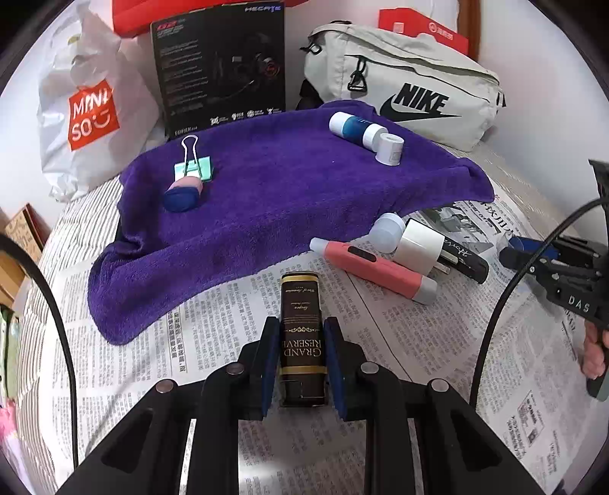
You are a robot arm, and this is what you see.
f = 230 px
1. How far away does the white charger near <418, 243> sit from the point where this was shot? Tell me briefly.
Close to 13.6cm.
2. How far away does the white cap near <388, 149> sit from the point where this was shot? Tell me briefly.
Close to 22.5cm.
3. How far away does the green binder clip near <192, 167> sit from the point where this was shot? Tell me briefly.
Close to 21.1cm.
4. How far away does the purple towel near <289, 190> sit from the point where this was shot? Tell me briefly.
Close to 20.3cm.
5. How far away does the point at <453, 215> sit from the point where this was shot? Tell me briefly.
Close to 19.3cm.
